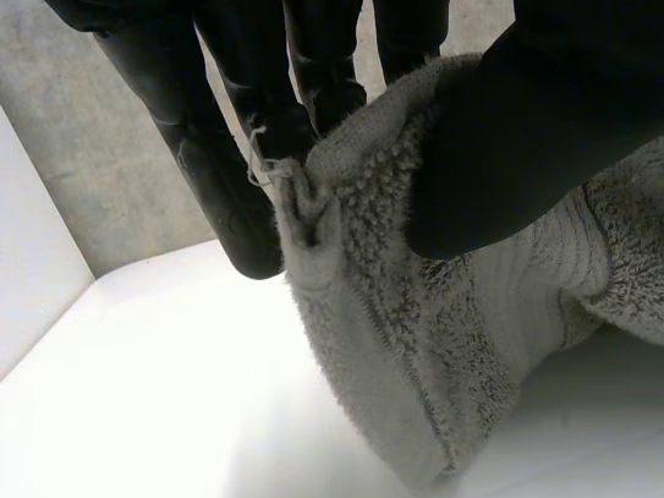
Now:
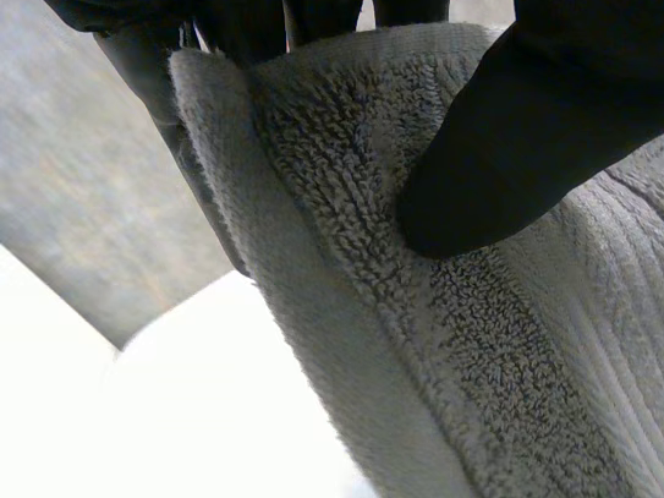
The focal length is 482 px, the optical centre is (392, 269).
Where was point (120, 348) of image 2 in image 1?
[97, 277]
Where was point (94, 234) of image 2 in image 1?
[110, 162]
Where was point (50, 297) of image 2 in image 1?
[49, 208]
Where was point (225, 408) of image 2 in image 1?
[169, 339]
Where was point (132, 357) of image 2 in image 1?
[104, 286]
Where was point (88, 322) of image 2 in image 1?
[76, 244]
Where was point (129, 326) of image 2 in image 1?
[112, 259]
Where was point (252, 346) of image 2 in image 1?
[216, 296]
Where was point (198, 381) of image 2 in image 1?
[155, 314]
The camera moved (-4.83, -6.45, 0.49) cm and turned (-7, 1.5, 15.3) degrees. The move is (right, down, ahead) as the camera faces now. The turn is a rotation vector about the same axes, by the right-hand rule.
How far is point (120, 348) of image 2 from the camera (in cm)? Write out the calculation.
Match in image 1: (97, 277)
Lens distortion: small
Corrected for the turn = (97, 277) rotated by (7, -1.5, -15.3) degrees = (86, 299)
Disparity in y = 299 − 348 = -49 px
Pixels from centre = 299 − 269 = 30 px
Depth = (focal length × move down − pixels from centre × move ahead) ÷ disparity = (482 × (-6.45) − 30 × 0.49) ÷ (-49) = (-3108.9 − 14.7) ÷ (-49) = -3123.6 ÷ (-49) = 63.7 cm
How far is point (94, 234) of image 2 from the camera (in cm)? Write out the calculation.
Match in image 1: (110, 162)
Lens distortion: small
Corrected for the turn = (110, 162) rotated by (7, -1.5, -15.3) degrees = (58, 181)
Disparity in y = 181 − 234 = -53 px
Pixels from centre = 181 − 269 = -88 px
Depth = (focal length × move down − pixels from centre × move ahead) ÷ disparity = (482 × (-6.45) − (-88) × 0.49) ÷ (-53) = (-3108.9 − (-43.12)) ÷ (-53) = -3065.78 ÷ (-53) = 57.8 cm
